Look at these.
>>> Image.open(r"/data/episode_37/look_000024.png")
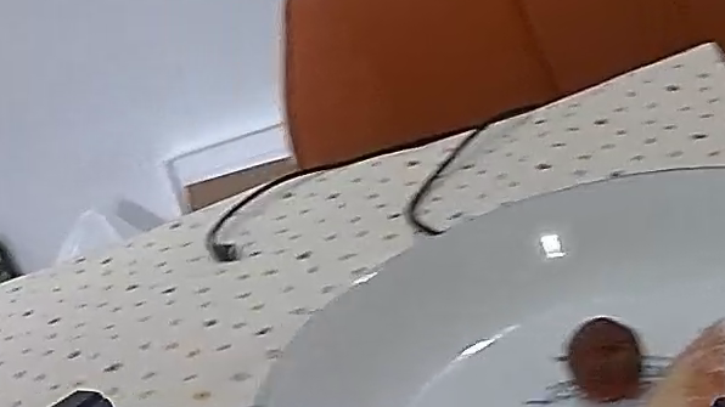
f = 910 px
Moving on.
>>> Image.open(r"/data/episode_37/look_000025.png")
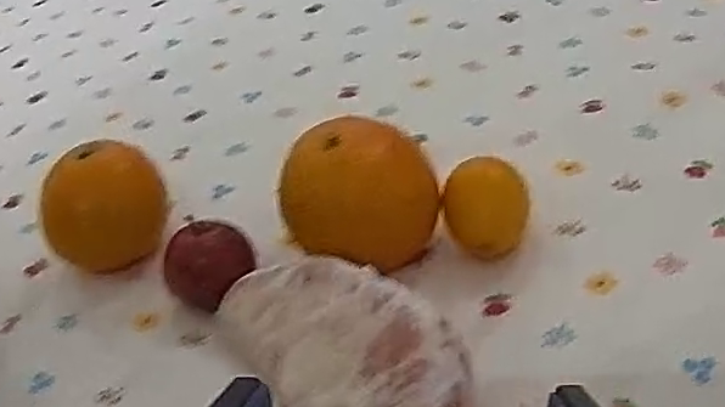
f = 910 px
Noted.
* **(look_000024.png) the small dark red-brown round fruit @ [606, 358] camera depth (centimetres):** 28.1
